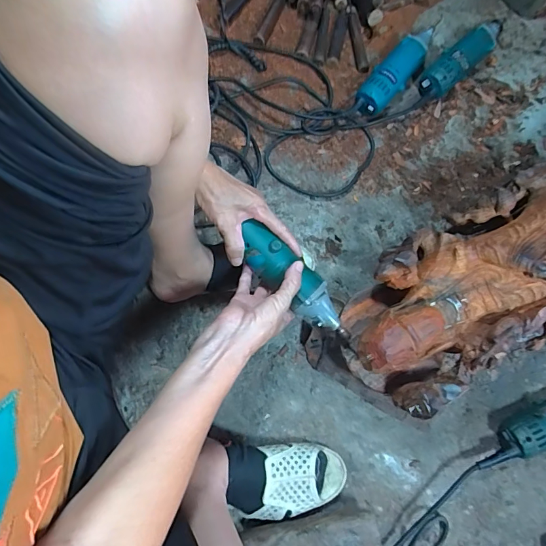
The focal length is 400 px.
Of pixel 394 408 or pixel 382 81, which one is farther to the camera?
pixel 382 81

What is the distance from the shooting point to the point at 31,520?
0.258m

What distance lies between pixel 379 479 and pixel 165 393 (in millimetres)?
369

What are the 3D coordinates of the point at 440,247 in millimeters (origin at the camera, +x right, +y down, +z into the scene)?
(215, -32, 512)

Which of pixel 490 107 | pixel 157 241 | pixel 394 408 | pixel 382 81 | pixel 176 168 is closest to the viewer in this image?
pixel 176 168

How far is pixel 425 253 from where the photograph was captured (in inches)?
20.95

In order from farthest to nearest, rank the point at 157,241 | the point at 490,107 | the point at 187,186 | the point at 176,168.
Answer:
the point at 490,107 → the point at 157,241 → the point at 187,186 → the point at 176,168

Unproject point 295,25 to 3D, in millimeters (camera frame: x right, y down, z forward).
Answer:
(41, -447, 722)

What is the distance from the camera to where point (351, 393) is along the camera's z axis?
23.49 inches

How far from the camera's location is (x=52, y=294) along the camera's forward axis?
0.327 m

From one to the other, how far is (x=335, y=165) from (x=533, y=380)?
451mm

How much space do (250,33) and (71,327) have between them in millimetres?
614

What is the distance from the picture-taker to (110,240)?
295mm

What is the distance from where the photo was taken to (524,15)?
0.773m

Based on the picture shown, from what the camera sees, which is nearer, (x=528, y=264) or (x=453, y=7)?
(x=528, y=264)

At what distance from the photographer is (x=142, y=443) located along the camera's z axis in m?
0.333

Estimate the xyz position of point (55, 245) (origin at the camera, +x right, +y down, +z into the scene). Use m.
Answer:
(-0.154, -0.020, 0.283)

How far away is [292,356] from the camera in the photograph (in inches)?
23.76

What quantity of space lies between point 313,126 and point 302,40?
6.40 inches

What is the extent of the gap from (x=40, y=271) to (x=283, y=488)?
0.397 meters

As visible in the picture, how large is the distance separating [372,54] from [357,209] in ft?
1.014

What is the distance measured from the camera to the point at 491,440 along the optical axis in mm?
578
